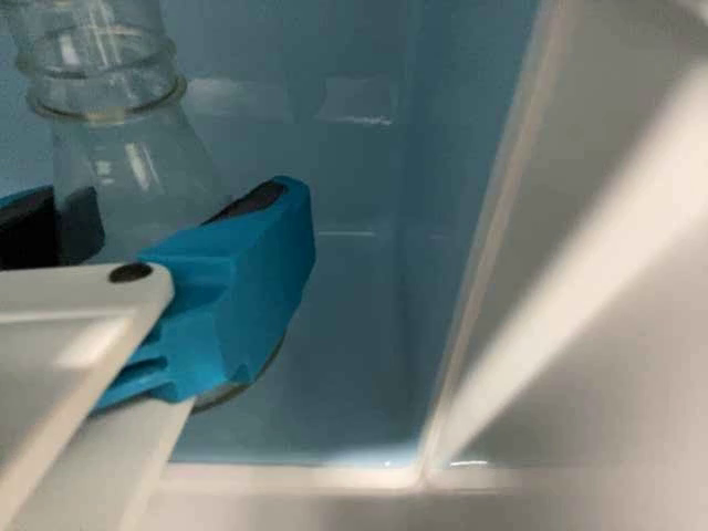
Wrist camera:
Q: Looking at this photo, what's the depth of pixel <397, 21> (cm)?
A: about 18.2cm
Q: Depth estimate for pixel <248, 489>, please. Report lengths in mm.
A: about 159mm
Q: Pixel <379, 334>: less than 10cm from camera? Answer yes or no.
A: no
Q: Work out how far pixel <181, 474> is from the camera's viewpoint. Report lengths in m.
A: about 0.161m
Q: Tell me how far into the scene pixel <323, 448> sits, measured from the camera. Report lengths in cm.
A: about 16.9cm
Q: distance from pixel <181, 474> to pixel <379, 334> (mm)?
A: about 88mm
